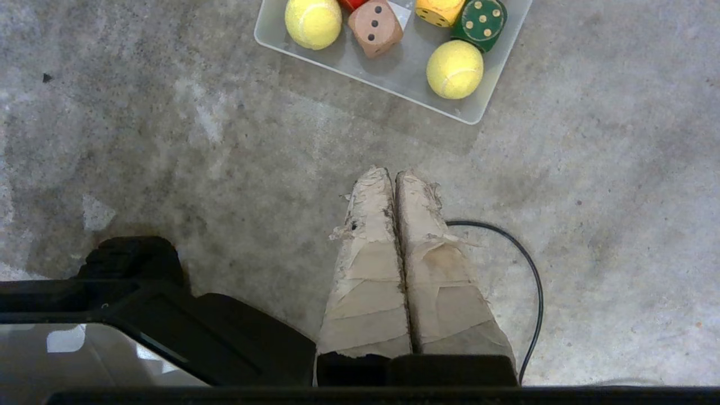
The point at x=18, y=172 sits 51.3cm from the camera.
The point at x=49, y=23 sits 46.6cm from the camera.
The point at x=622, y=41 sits 43.7cm from the camera.
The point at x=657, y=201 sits 48.0cm from the camera.
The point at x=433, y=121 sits 46.7cm from the camera.
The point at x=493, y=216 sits 49.1cm from the camera.
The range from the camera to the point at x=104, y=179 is 50.7cm.
